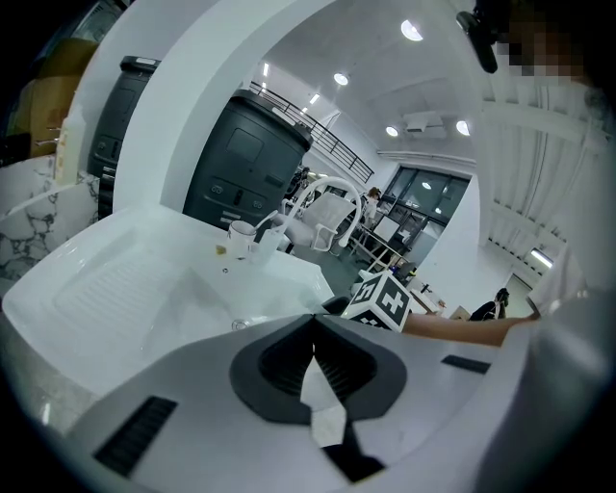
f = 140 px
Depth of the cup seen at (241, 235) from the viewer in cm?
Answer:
The depth is 35.6 cm.
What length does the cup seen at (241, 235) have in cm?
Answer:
Somewhere around 10.7 cm.
